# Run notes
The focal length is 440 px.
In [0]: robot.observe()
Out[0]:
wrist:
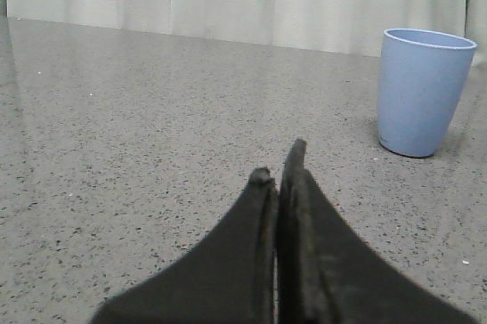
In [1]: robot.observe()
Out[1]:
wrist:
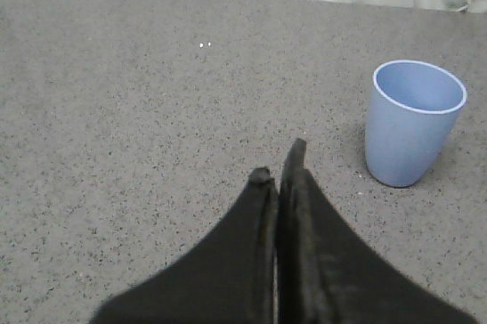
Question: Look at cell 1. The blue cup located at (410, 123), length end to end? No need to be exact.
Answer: 12 centimetres

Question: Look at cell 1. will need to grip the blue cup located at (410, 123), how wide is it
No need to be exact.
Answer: 7 centimetres

